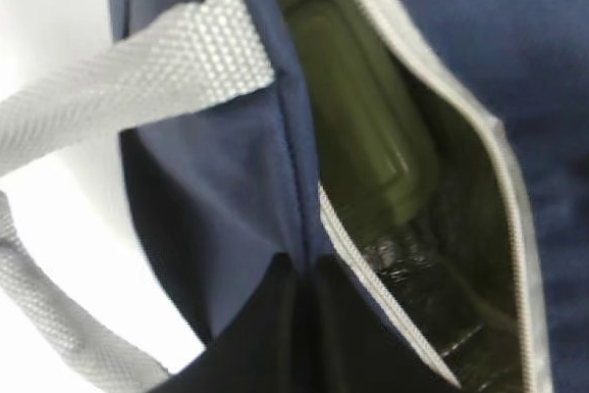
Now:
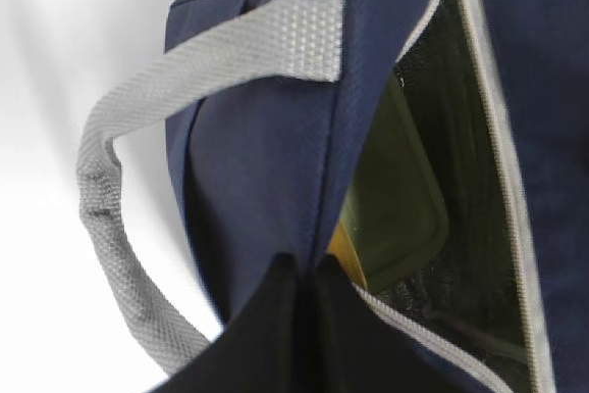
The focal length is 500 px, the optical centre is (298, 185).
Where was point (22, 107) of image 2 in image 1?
out of view
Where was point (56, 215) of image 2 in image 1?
out of view
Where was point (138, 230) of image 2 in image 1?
[43, 171]
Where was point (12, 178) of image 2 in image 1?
out of view
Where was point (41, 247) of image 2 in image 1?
out of view
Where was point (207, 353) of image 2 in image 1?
on the gripper
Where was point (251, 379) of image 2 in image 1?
on the gripper
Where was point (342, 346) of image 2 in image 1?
on the gripper
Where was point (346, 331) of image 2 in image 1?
on the gripper
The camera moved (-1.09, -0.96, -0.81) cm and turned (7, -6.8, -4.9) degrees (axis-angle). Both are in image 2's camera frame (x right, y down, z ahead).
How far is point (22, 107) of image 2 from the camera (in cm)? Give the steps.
Match in image 1: out of view, so can't triangulate
Estimated depth ≈ 28.3 cm
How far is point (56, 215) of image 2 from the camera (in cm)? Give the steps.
Match in image 1: out of view, so can't triangulate
Estimated depth ≈ 28.4 cm
